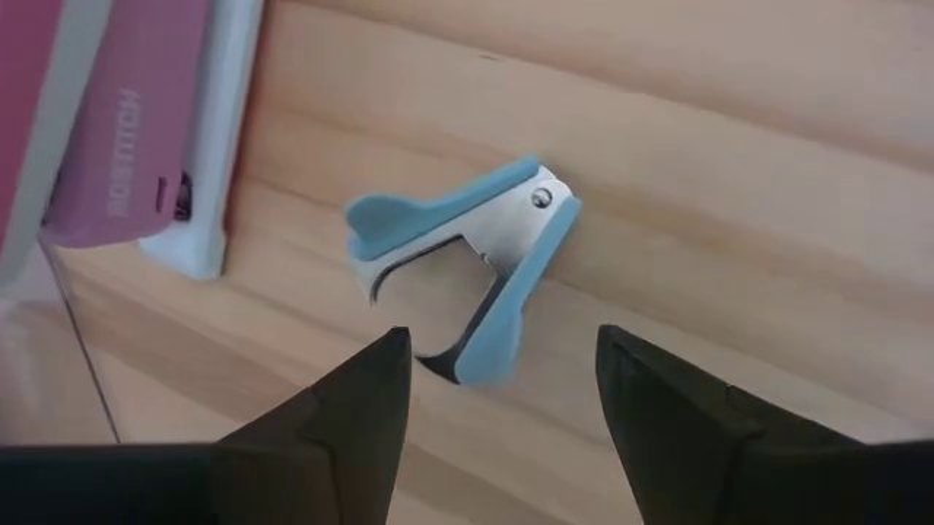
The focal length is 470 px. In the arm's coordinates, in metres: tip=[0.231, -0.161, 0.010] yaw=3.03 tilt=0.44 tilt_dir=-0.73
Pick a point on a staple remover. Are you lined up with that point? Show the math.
Staple remover: pixel (504, 223)
Going straight down, the gripper lands at: (508, 346)
Offset right in the picture ≈ -0.002 m
Offset up in the picture ≈ 0.028 m
Picture right, in the arm's axes = (cos(yaw), sin(yaw)) = (cos(3.03), sin(3.03)) = (-0.994, 0.111)
Picture up, in the arm's axes = (-sin(yaw), cos(yaw)) = (-0.111, -0.994)
Move = offset right * picture right + offset up * picture up = -0.002 * (-0.994, 0.111) + 0.028 * (-0.111, -0.994) = (-0.001, -0.028) m
Goal = tip + move = (0.231, -0.161) + (-0.001, -0.028) = (0.230, -0.189) m
Length of the move = sqrt((-0.001)^2 + (-0.028)^2) = 0.028 m
Lined up (within 0.02 m)? 0.028 >= 0.02, so no
